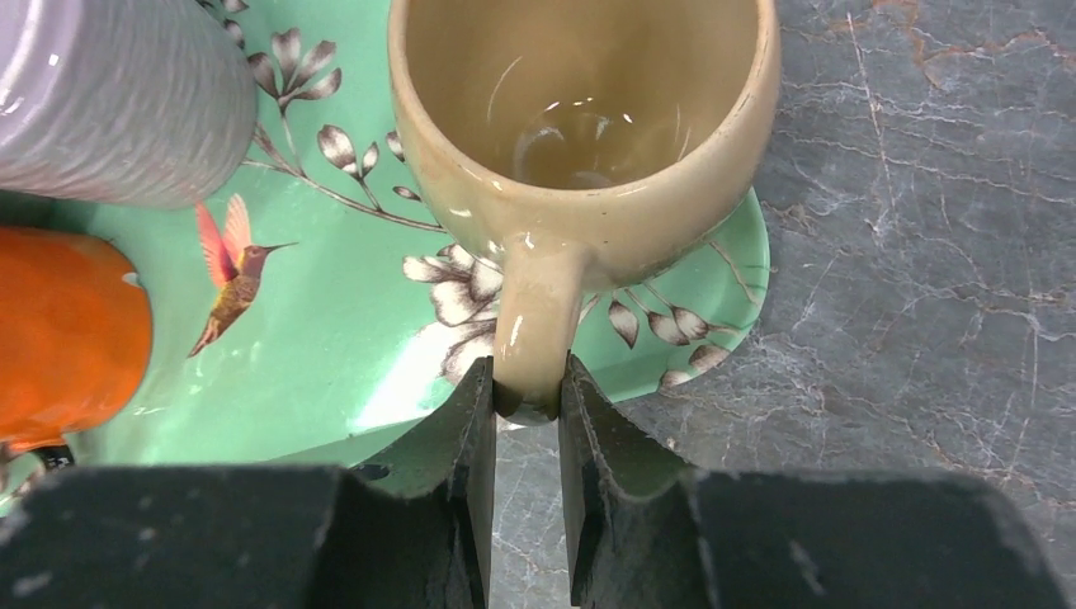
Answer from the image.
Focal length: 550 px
What's the camera's distance to the handle near x=543, y=265?
a. 12 cm
b. 4 cm
c. 7 cm
-> a
What's the camera's distance to the mug near x=584, y=111?
a. 17 cm
b. 32 cm
c. 10 cm
d. 5 cm
-> a
Please determine how far apart the mug near x=584, y=111 and the handle near x=543, y=265 are.
a. 14 cm
b. 8 cm
-> b
Longest side of the handle near x=543, y=265 — how long?
a. 4 cm
b. 2 cm
-> a
